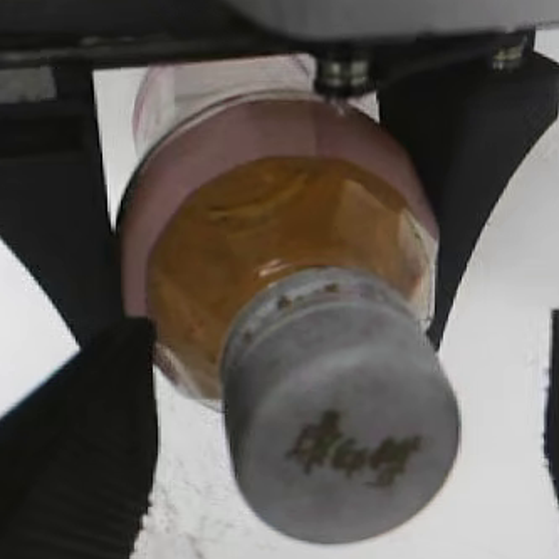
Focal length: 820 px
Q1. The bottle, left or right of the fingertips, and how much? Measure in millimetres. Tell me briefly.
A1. For the bottle: 12 millimetres left.

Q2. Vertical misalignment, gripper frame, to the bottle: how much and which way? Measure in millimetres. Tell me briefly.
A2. Should be 18 millimetres up.

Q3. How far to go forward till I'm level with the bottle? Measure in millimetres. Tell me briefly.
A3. 14 millimetres ahead.

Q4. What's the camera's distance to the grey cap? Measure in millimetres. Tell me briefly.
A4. Approximately 94 millimetres.

